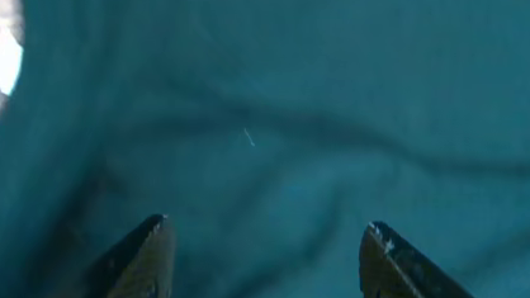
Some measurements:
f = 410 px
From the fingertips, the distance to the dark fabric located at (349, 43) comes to 17.9 cm.
